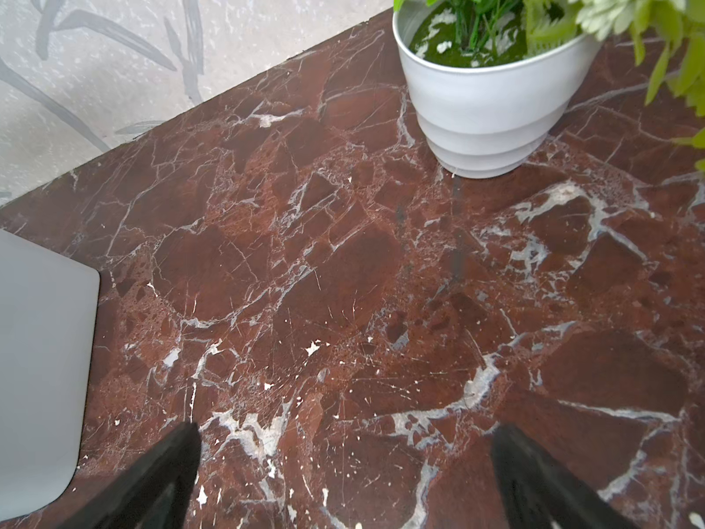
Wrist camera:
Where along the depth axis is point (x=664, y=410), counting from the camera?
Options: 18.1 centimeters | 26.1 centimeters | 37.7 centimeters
18.1 centimeters
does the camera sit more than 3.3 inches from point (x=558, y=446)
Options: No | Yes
Yes
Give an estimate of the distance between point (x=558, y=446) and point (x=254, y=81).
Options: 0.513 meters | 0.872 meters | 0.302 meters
0.513 meters
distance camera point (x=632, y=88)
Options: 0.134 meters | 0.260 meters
0.260 meters
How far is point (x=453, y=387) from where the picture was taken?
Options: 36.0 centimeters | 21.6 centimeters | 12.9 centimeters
21.6 centimeters
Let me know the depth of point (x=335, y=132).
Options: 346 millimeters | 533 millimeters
346 millimeters
